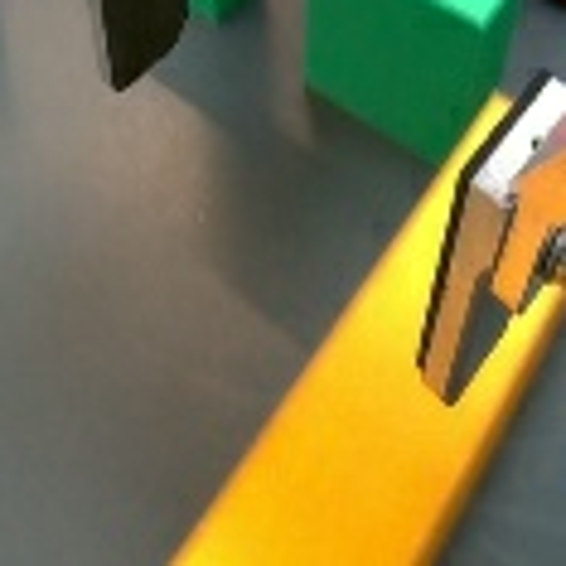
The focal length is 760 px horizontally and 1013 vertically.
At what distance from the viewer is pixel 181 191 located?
24.8cm

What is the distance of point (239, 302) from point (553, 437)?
0.303 ft

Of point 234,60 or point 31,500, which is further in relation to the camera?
point 234,60

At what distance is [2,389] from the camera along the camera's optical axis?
21.0 cm

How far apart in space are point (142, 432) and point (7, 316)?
0.175ft

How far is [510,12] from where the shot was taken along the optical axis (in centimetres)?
23.5

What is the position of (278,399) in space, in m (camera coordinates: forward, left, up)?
(0.210, 0.002, -0.024)

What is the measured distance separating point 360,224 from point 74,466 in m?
0.104

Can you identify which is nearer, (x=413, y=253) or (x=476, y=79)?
(x=413, y=253)

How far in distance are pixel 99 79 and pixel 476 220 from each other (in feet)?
0.629

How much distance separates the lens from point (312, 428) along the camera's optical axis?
16.4 cm

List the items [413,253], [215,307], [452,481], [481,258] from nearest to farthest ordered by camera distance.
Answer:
[481,258], [452,481], [413,253], [215,307]

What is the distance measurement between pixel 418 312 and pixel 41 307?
4.49 inches

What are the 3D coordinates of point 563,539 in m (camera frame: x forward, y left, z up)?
(0.192, -0.071, -0.049)

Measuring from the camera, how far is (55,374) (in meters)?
0.212

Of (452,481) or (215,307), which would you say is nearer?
(452,481)

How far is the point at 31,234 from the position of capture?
238mm

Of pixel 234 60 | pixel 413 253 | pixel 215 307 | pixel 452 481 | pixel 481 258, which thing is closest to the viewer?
pixel 481 258

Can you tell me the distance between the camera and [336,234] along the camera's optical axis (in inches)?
9.44

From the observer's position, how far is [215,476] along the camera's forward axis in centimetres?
19.8

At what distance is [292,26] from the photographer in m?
0.289

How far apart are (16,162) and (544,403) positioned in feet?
0.581

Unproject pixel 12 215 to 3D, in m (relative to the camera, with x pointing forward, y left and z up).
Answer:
(0.242, 0.088, 0.016)
